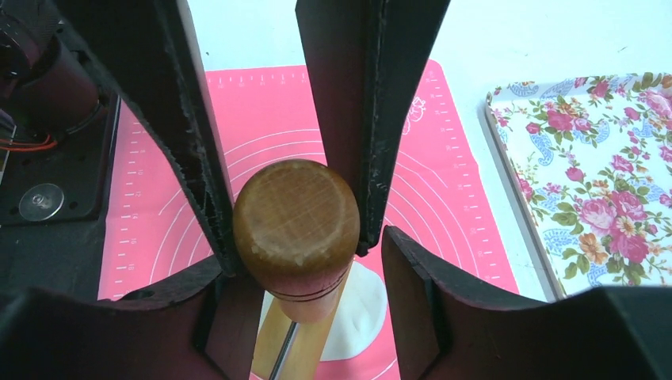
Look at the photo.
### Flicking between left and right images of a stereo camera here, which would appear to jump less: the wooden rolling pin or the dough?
the dough

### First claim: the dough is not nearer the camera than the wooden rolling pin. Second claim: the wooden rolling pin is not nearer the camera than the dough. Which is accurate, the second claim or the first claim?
the first claim

